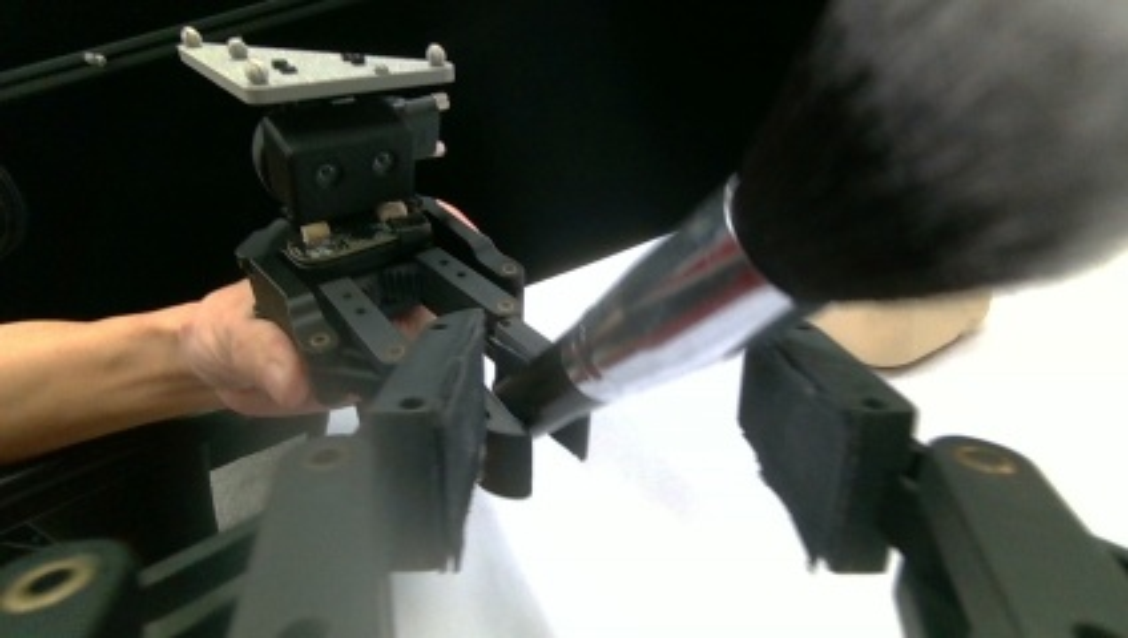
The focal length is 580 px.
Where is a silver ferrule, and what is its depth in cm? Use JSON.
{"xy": [690, 301], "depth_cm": 7.9}
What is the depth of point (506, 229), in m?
0.78
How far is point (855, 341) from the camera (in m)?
0.29
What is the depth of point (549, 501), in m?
0.28
